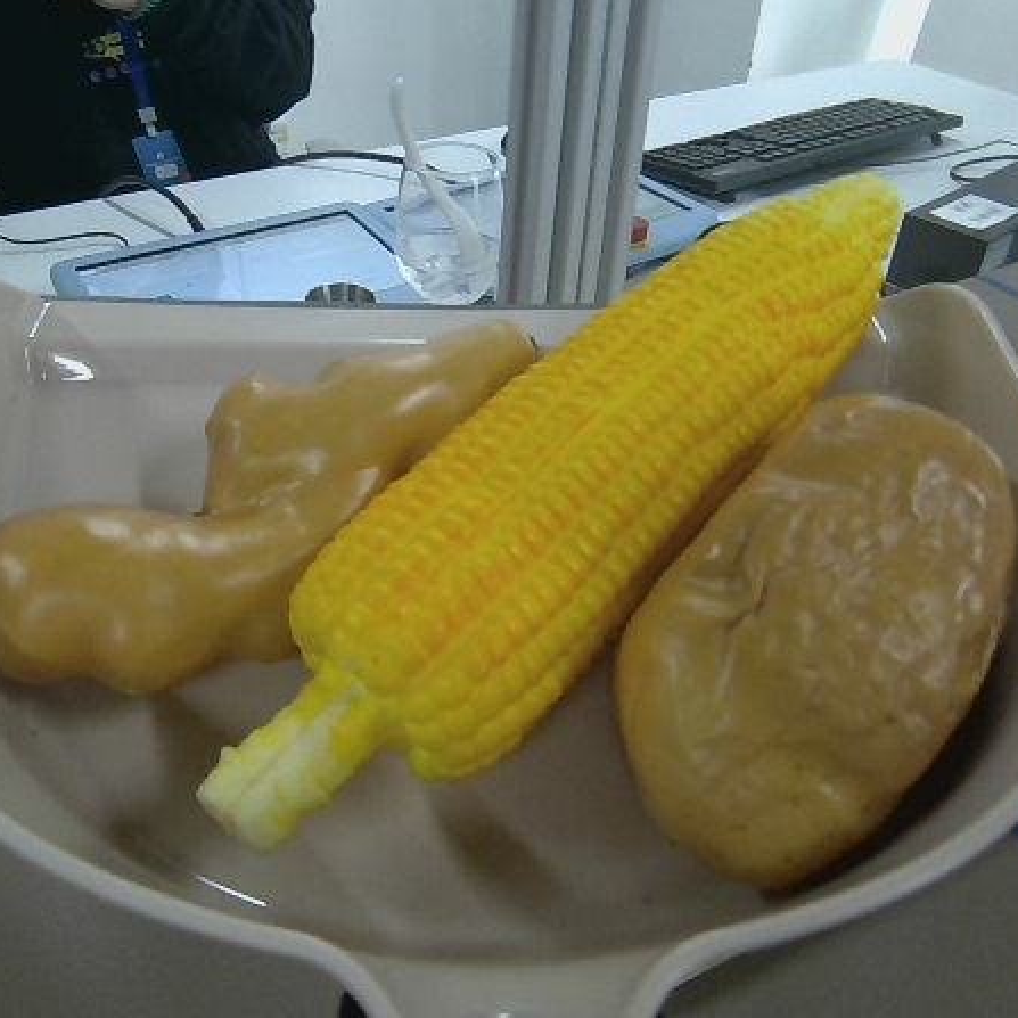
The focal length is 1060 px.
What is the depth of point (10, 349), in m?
0.25
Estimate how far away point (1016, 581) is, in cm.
20.3
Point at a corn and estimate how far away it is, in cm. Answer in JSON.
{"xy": [461, 602], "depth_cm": 18.1}
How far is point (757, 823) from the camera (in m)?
0.17
